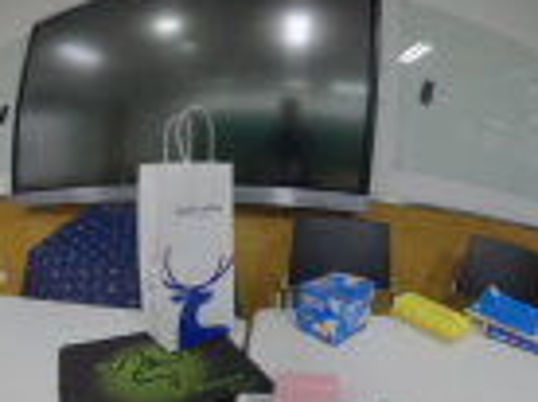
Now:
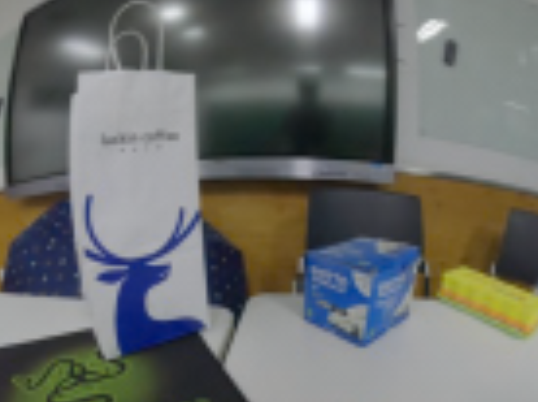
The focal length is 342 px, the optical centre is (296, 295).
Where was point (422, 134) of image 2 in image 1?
[396, 167]
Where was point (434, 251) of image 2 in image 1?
[401, 272]
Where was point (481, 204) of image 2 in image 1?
[446, 230]
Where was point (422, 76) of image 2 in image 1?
[400, 114]
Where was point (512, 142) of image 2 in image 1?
[478, 174]
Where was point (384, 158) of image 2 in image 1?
[360, 189]
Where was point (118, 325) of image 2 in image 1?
[180, 330]
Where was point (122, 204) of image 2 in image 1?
[187, 253]
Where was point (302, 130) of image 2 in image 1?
[290, 163]
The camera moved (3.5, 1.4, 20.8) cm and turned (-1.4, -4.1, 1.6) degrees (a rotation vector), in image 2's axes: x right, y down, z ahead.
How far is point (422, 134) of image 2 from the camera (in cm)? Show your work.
Match in image 1: (396, 167)
Lens distortion: too large to triangulate
Estimated depth ≈ 126.5 cm
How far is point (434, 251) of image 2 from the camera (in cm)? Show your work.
Match in image 1: (401, 272)
Lens distortion: too large to triangulate
Estimated depth ≈ 147.4 cm
